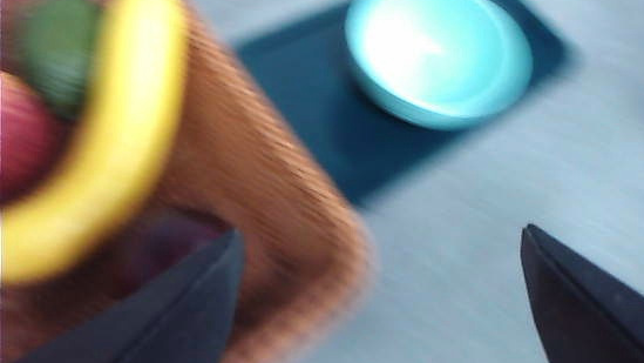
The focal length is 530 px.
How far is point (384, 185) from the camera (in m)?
0.370
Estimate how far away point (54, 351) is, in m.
0.076
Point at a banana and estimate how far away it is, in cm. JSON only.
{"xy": [112, 127], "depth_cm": 29.5}
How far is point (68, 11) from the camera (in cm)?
32.1
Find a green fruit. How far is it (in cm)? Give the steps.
Position in the image: (59, 48)
Endpoints: (14, 44), (89, 61)
Size in pixels = sqrt((89 - 14)**2 + (61 - 44)**2) = 77 px
True size ~ 4.4 cm
Depth = focal length * true size / size in pixels = 530 * 4.4 / 77 = 30.3 cm
